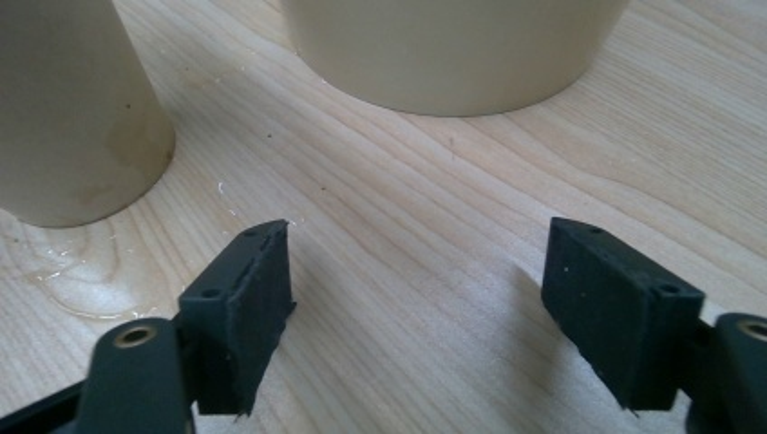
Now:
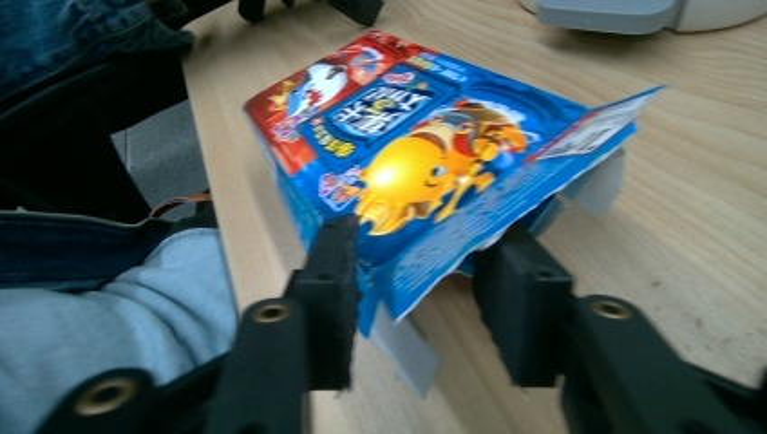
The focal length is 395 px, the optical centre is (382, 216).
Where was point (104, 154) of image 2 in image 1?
out of view
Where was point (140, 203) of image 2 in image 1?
out of view
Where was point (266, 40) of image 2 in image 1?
out of view
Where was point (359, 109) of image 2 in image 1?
out of view
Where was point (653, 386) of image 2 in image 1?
on the gripper
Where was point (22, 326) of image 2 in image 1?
out of view
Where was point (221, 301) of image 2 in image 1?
out of view
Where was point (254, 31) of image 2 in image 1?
out of view
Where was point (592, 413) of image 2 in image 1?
on the gripper
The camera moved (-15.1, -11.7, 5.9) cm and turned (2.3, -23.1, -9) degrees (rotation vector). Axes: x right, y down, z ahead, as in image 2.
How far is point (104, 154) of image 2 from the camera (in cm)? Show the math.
Same point in image 1: out of view, so can't triangulate
Depth ≈ 35.7 cm
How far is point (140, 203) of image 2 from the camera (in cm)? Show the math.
Same point in image 1: out of view, so can't triangulate
Depth ≈ 40.5 cm
